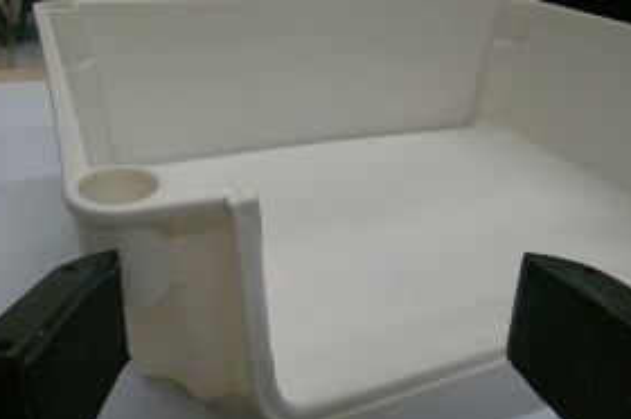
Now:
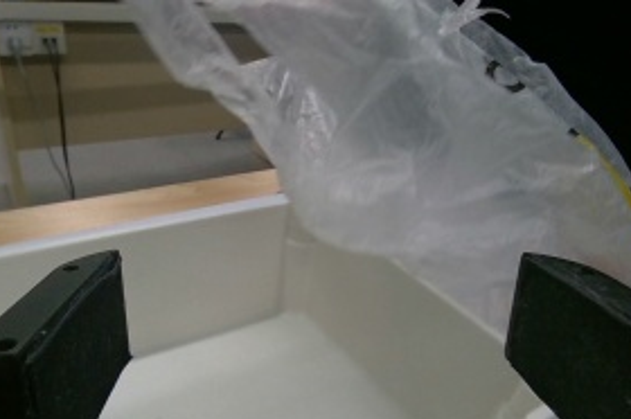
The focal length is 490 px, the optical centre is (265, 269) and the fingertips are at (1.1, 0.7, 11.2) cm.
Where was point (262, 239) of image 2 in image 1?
[462, 38]
